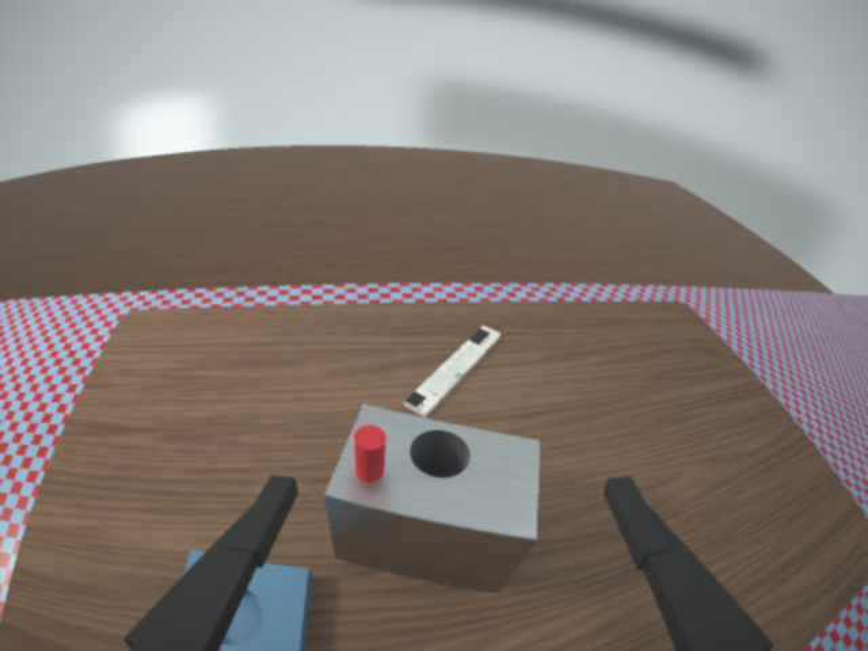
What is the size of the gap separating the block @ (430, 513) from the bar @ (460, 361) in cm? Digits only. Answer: 6
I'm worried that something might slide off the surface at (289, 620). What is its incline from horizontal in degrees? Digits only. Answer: 0
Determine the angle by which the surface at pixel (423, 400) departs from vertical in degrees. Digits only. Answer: 89
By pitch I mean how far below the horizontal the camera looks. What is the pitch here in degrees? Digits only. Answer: 35
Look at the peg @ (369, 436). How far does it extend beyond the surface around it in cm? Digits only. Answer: 2
